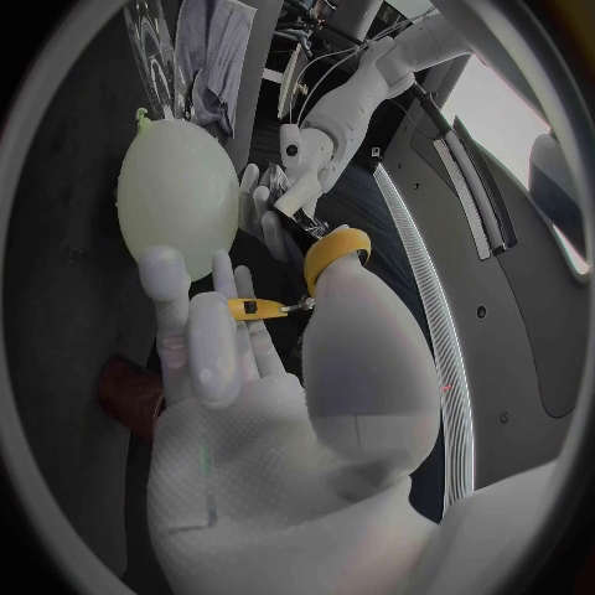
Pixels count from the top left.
Prompt: How far from the camera would you say pixel (384, 160) is in feet? Roughly is fine.
Response: 7

Prompt: Taking depth into account, what's the distance between pixel (195, 172) and pixel (149, 334) in feet? Roughly is fine.
Response: 1

Prompt: Where along the depth axis is pixel (427, 288), counting from the camera in feet? Roughly is fine.
Response: 4

